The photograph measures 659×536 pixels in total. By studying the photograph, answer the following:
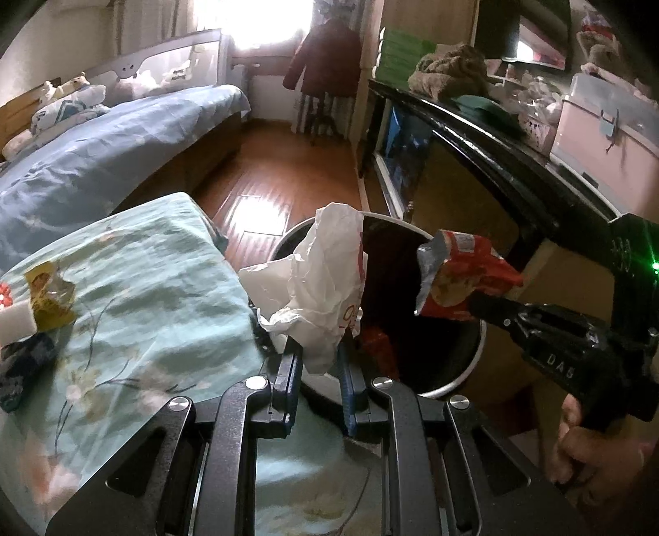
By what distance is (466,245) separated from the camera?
0.151m

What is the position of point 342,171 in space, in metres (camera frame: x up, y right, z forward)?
(0.659, 0.166, 1.588)

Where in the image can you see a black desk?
(494,135)

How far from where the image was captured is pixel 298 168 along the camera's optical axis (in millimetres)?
1545

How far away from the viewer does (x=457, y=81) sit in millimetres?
554

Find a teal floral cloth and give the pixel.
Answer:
(135, 289)

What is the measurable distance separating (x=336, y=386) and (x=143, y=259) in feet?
0.757

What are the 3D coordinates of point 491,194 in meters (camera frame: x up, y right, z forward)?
(0.101, 0.230, 0.270)

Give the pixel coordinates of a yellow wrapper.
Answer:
(50,297)

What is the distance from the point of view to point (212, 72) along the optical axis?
124.0cm

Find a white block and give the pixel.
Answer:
(16, 325)

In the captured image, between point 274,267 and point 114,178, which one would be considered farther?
point 114,178

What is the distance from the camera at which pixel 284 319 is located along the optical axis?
0.101m

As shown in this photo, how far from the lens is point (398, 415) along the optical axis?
61 millimetres

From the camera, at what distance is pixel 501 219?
25.2 centimetres

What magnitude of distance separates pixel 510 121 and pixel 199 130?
119.0 centimetres

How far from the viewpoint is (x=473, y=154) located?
0.978 feet

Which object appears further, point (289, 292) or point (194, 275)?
point (194, 275)

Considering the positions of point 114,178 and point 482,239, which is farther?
point 114,178

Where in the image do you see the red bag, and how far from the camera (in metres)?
(461, 280), 0.155 metres

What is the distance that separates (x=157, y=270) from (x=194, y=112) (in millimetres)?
1035

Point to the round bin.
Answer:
[452, 379]

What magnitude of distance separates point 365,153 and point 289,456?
3.966ft
